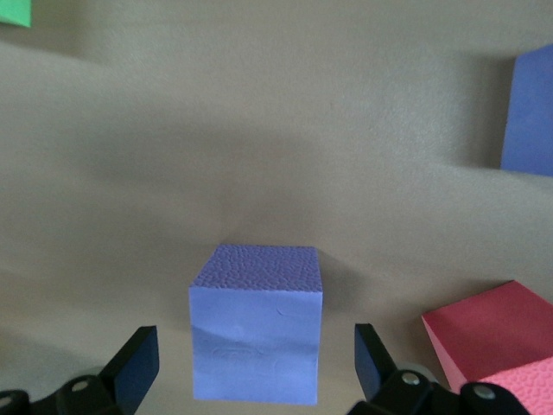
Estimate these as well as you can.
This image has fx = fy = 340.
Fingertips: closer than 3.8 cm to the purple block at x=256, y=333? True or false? true
